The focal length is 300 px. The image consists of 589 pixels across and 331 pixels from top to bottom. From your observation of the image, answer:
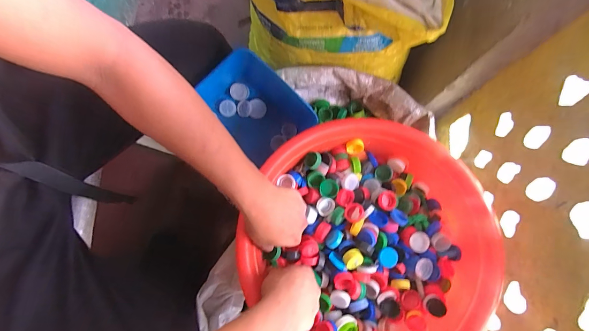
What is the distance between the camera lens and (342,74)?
1.906 ft

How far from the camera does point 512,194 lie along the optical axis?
51.0 cm

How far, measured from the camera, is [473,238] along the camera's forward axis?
50.9 cm

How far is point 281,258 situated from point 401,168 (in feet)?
0.87

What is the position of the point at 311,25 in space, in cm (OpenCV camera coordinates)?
(2.9, -24.2, 52.1)

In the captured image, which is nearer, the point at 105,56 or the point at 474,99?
the point at 105,56

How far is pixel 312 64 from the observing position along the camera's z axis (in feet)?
1.95

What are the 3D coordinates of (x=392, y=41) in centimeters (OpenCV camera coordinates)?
(17.7, -22.5, 54.5)

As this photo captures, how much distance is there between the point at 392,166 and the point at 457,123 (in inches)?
10.58

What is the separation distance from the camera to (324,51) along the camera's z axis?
55.8cm

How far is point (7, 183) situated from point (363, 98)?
22.51 inches

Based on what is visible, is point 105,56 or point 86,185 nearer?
point 105,56

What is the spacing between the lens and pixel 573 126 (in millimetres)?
409

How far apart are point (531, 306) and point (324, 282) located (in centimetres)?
30.3

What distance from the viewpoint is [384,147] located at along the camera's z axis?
53.9cm

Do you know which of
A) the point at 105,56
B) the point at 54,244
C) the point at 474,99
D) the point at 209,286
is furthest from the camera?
the point at 474,99

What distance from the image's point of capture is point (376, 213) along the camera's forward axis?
21.01 inches

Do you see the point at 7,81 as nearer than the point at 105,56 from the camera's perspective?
No

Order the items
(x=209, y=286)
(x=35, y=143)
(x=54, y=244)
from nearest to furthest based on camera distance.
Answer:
(x=54, y=244) → (x=35, y=143) → (x=209, y=286)

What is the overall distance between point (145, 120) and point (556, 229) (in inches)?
21.69

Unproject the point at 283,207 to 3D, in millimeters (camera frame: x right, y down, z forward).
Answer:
(-15, 58, 420)

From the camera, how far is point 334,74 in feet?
1.92

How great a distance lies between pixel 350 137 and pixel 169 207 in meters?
0.56
